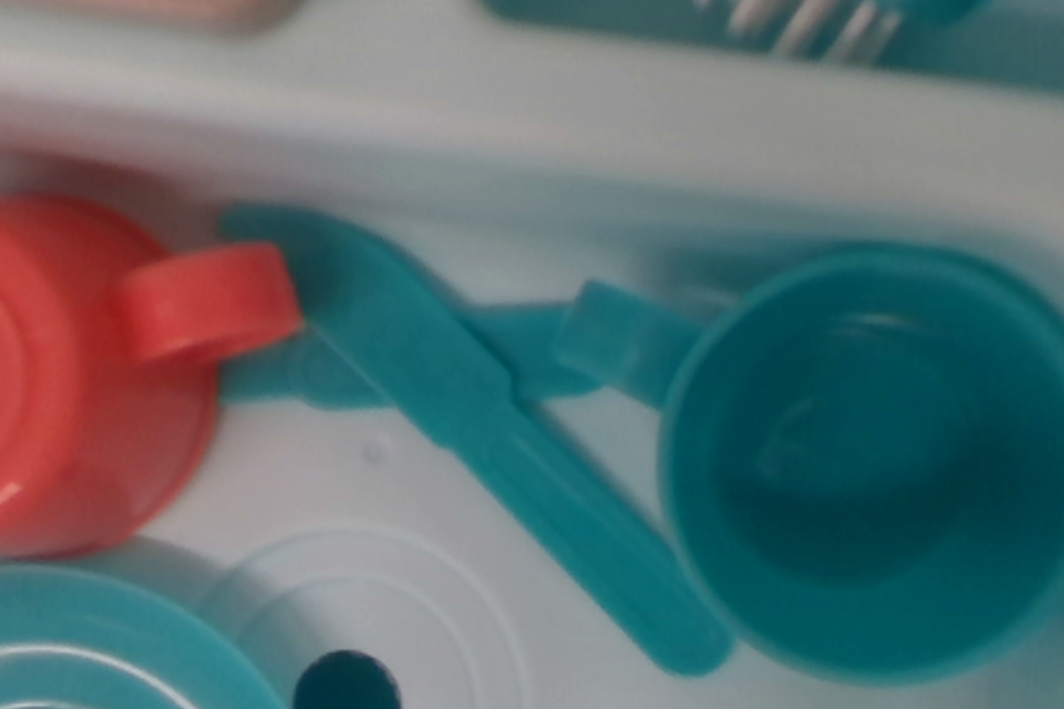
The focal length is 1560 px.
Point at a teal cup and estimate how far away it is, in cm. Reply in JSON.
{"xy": [882, 445], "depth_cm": 24.6}
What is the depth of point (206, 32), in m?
0.185
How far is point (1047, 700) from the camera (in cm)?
21.6
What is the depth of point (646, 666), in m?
0.252
